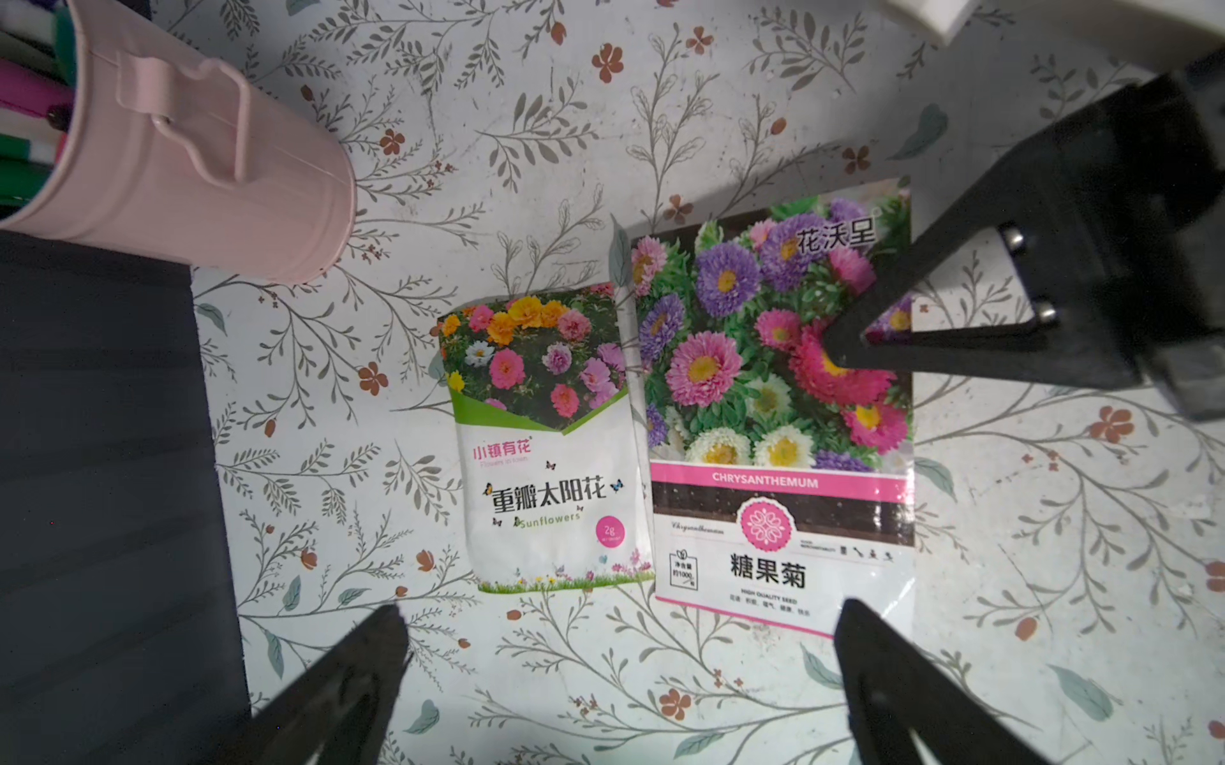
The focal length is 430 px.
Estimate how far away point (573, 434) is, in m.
0.230
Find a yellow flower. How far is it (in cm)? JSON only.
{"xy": [499, 330], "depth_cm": 23.0}
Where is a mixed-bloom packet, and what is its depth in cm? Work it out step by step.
Pixel: (533, 359)
Endpoints: (524, 297), (565, 588)
Size in pixels = √((565 − 524)² + (588 − 297)²) = 294 px
Physical size ≈ 14.9 cm
Distance from the camera = focal length × physical size ÷ size in pixels = 430 × 14.9 ÷ 294 = 21.8 cm
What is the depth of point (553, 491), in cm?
23.4
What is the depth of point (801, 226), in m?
0.168
